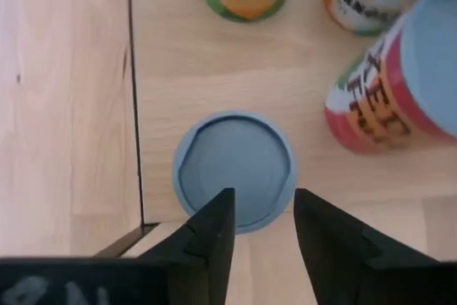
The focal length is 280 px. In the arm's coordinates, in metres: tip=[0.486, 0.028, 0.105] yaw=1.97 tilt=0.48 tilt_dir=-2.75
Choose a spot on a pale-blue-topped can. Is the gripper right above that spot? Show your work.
Pale-blue-topped can: at (235, 165)
Going straight down, the gripper lands at: (256, 195)
Error right in the image ≈ -0.011 m
Error up in the image ≈ 0.015 m
Image right, in the arm's axes = (cos(yaw), sin(yaw)) = (cos(1.97), sin(1.97)) = (-0.389, 0.921)
Image up, in the arm's axes = (-sin(yaw), cos(yaw)) = (-0.921, -0.389)
Move = error right * image right + error up * image up = -0.011 * (-0.389, 0.921) + 0.015 * (-0.921, -0.389) = (-0.010, -0.016) m
Target = tip + move = (0.486, 0.028) + (-0.010, -0.016) = (0.476, 0.012) m
Length of the move = sqrt((-0.010)^2 + (-0.016)^2) = 0.019 m
Lined up (within 0.02 m)? 0.019 < 0.02, so yes
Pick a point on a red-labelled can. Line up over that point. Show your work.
Red-labelled can: at (415, 77)
Going straight down, the gripper lands at: (256, 195)
Error right in the image ≈ 0.055 m
Error up in the image ≈ 0.045 m
Image right, in the arm's axes = (cos(yaw), sin(yaw)) = (cos(1.97), sin(1.97)) = (-0.389, 0.921)
Image up, in the arm's axes = (-sin(yaw), cos(yaw)) = (-0.921, -0.389)
Move = error right * image right + error up * image up = 0.055 * (-0.389, 0.921) + 0.045 * (-0.921, -0.389) = (-0.063, 0.033) m
Target = tip + move = (0.486, 0.028) + (-0.063, 0.033) = (0.423, 0.061) m
Length of the move = sqrt((-0.063)^2 + 0.033^2) = 0.071 m
Lined up before the move (within 0.02 m)? 0.071 >= 0.02, so no
